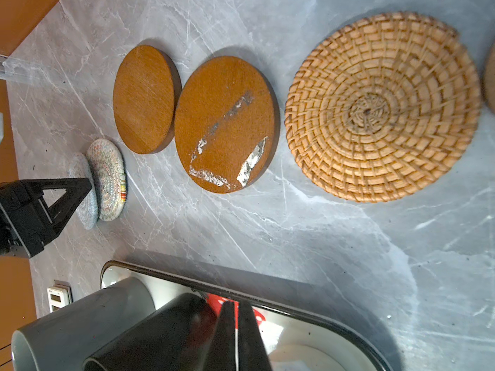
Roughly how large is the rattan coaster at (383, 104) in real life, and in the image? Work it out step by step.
Real size ≈ 10.4 cm
Opposite edges: (339, 29), (424, 186)
Size in the image = √((424 - 339)² + (186 - 29)²) = 179 px
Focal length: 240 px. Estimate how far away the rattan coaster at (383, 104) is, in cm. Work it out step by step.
Distance = focal length · real size / size in the image = 240 · 10.4 / 179 = 13.9 cm
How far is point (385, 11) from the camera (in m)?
0.144
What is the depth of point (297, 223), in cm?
18.6
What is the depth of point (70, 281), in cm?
43.3
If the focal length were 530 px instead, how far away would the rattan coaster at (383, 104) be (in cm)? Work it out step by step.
Distance = focal length · real size / size in the image = 530 · 10.4 / 179 = 30.8 cm
